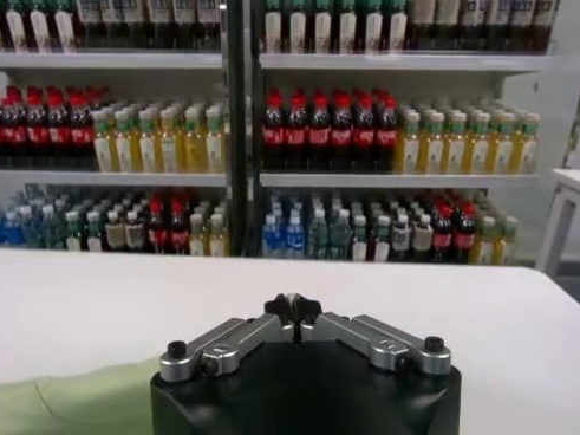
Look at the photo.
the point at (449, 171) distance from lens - 1.26 meters
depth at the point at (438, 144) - 1.23 meters
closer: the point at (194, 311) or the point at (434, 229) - the point at (194, 311)
